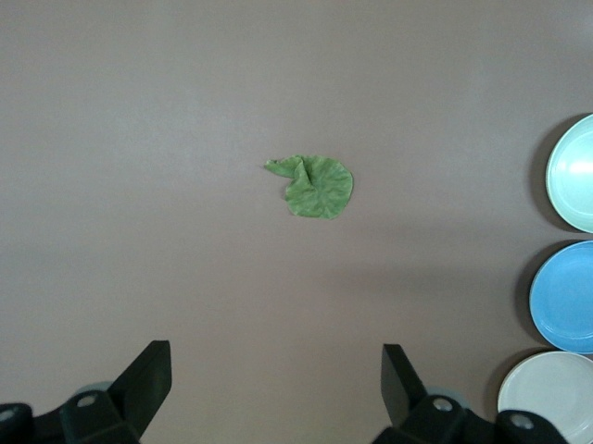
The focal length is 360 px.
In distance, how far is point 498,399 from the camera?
623 millimetres

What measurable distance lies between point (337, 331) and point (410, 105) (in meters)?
0.403

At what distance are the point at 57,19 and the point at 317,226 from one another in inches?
21.10

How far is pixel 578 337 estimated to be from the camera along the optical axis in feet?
2.021

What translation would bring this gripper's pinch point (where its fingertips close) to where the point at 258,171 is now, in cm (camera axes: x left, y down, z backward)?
(5.7, -15.3, -43.7)

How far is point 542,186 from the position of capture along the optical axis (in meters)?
0.597

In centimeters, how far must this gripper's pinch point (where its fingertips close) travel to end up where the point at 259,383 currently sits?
53.9

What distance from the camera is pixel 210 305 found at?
63.3 centimetres

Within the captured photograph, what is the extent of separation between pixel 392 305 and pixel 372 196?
0.195 m

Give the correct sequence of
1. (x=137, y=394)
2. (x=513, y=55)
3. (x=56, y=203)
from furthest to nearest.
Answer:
(x=56, y=203), (x=513, y=55), (x=137, y=394)

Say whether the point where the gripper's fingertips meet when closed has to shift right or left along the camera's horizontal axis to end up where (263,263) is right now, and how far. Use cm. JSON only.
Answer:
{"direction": "left", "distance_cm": 5.1}

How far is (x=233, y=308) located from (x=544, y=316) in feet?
1.761

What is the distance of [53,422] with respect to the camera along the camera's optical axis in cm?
10.3

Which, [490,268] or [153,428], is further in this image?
[153,428]

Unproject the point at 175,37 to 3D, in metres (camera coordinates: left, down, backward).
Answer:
(0.200, -0.305, -0.574)

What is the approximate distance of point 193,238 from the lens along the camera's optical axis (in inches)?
24.32

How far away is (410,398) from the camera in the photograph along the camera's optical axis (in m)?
0.113

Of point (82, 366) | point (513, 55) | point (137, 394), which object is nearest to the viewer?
point (137, 394)

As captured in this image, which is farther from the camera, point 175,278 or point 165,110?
point 175,278

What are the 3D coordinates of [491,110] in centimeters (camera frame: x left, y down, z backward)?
(-31.4, -18.9, -58.2)

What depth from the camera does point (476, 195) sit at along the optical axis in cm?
60.0

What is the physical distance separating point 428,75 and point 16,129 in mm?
688

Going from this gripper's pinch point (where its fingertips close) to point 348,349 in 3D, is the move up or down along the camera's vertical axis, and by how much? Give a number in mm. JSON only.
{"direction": "down", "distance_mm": 158}

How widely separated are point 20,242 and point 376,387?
0.681 metres

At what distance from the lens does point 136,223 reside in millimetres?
616

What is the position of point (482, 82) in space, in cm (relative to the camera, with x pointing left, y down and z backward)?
(-29.6, -23.2, -57.6)

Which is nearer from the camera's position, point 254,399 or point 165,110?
point 165,110
